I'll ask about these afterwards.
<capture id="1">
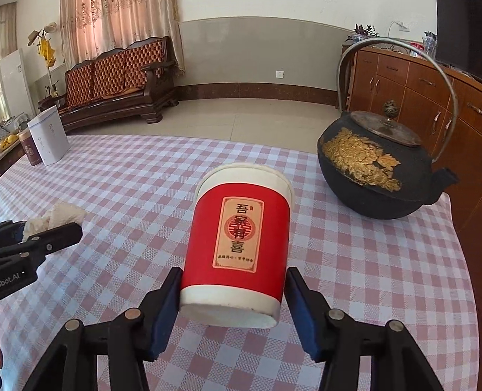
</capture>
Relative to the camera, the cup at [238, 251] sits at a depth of 93 millimetres.
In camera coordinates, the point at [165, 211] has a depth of 227 millimetres.
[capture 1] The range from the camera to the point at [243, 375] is 103 millimetres.
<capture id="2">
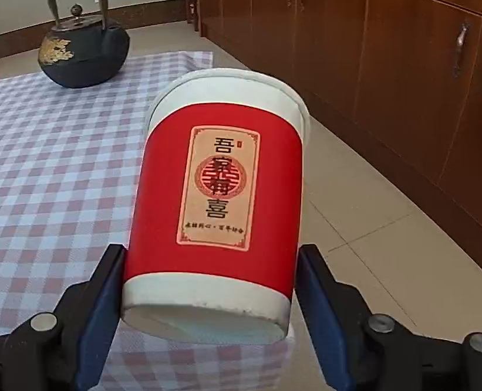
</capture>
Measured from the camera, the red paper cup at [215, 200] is 97 millimetres away.
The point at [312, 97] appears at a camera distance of 1284 millimetres.
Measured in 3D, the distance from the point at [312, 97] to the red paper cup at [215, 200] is 1271 millimetres.
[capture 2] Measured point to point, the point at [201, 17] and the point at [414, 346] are 2401 millimetres apart.
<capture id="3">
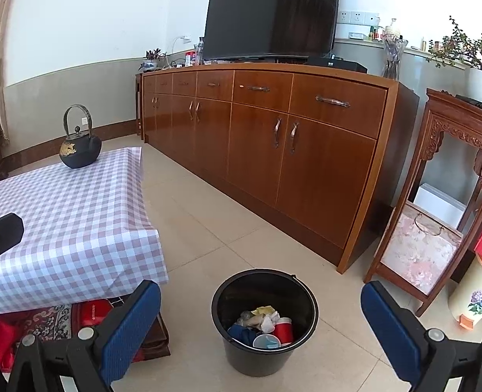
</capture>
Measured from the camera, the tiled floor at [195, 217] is 1230 millimetres away.
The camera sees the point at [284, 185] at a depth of 1043 millimetres.
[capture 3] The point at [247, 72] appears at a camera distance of 1024 millimetres.
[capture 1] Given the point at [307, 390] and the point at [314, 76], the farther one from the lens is the point at [314, 76].
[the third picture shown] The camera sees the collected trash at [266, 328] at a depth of 533 millimetres.
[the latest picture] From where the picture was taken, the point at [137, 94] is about 2475 millimetres away.
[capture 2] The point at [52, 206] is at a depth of 286 millimetres.
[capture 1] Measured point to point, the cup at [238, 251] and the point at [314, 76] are 2478 millimetres apart.
